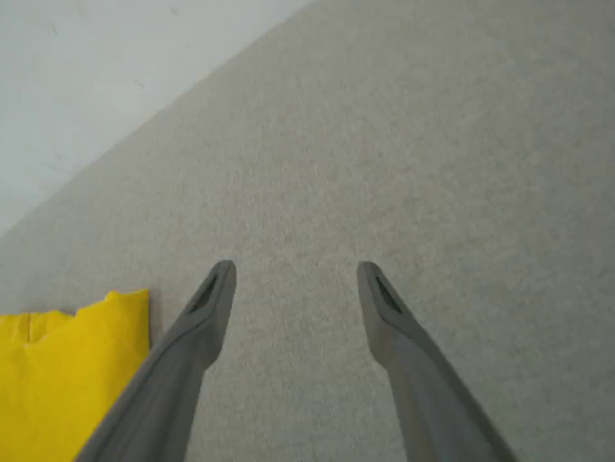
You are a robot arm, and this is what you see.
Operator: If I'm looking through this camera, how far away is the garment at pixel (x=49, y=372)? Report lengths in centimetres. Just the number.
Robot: 21.7
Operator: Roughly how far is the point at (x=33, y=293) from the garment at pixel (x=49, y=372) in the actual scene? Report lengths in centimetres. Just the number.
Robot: 14.4
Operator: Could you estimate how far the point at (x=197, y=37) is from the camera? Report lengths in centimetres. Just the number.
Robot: 49.4
